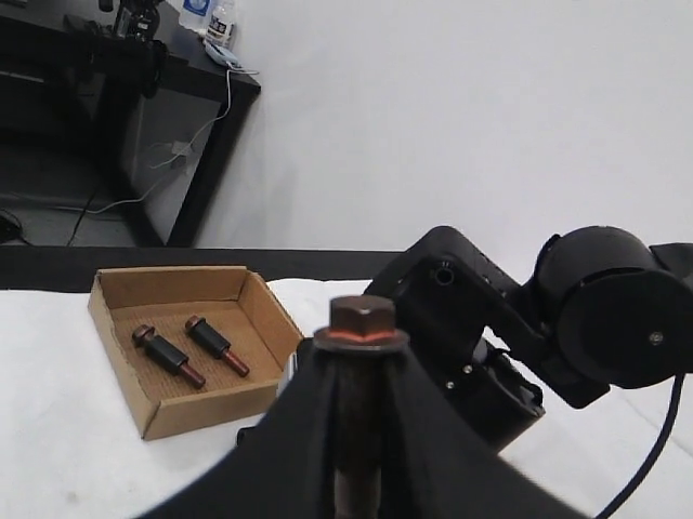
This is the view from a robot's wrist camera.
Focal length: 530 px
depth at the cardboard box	57 cm
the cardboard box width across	16 cm
